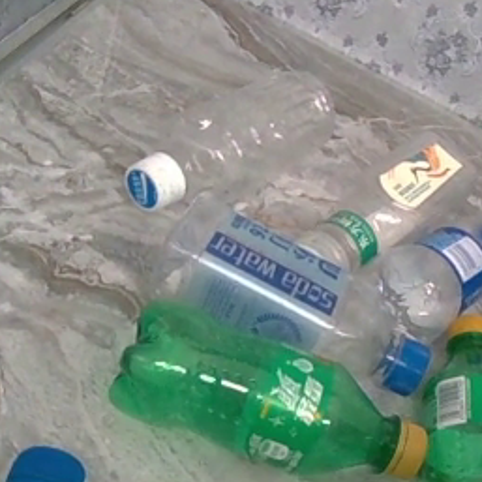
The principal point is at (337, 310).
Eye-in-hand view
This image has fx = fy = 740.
Query: What is the camera-relative position of the green bottle, in centimetres, with the axes x right, y down, z forward?
Result: -3.5, 4.0, 34.8
